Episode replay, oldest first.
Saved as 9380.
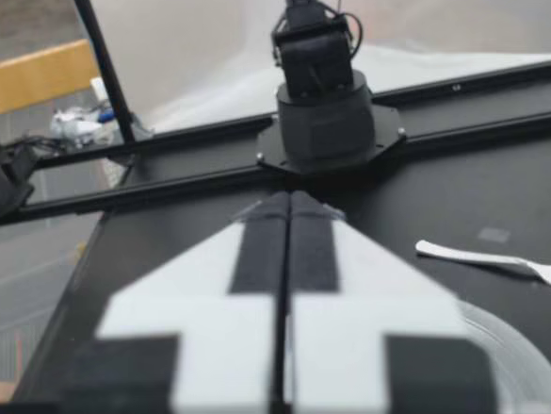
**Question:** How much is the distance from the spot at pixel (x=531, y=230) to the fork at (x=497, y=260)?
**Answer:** Approx. 6.9cm.

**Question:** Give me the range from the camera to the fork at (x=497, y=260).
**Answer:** Approx. 56.8cm.

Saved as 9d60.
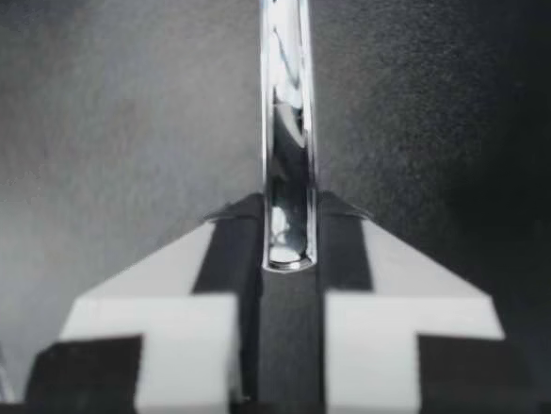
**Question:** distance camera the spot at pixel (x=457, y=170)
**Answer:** Approx. 22.0cm.

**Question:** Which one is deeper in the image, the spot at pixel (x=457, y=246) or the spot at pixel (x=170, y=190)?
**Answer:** The spot at pixel (x=170, y=190).

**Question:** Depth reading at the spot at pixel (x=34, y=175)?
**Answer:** Approx. 28.7cm.

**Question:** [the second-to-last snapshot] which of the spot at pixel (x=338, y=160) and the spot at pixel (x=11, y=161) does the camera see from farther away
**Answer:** The spot at pixel (x=11, y=161).

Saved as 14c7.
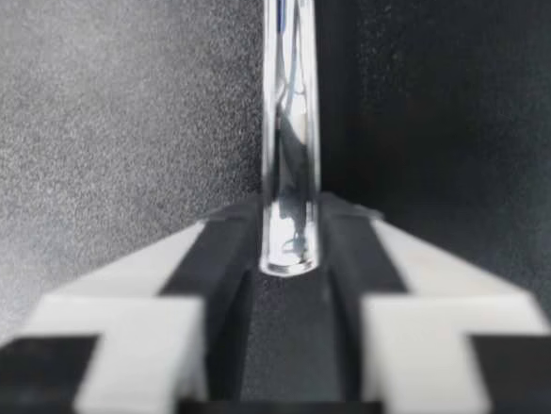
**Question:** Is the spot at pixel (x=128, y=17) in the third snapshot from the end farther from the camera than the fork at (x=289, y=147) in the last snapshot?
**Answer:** Yes.

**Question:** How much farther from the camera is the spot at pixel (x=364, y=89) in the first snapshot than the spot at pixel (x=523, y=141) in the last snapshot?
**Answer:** 62.8cm.

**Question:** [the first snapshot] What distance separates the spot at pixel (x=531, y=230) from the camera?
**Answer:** Approx. 60.8cm.

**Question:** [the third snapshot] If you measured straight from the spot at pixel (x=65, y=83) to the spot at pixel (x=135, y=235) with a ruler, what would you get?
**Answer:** Approx. 4.6cm.

